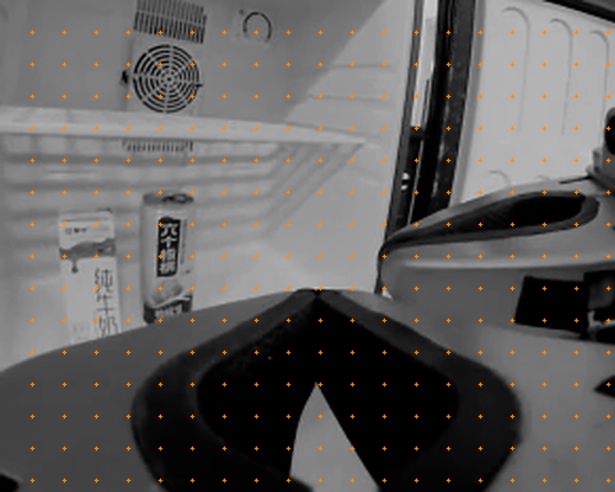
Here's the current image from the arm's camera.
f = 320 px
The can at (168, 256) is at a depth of 29 centimetres.
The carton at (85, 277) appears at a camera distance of 25 centimetres.
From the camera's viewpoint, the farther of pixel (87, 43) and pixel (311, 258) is pixel (311, 258).
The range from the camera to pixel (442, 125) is 28 centimetres.
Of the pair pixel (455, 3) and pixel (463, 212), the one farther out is pixel (455, 3).
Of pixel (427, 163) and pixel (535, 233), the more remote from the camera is pixel (427, 163).
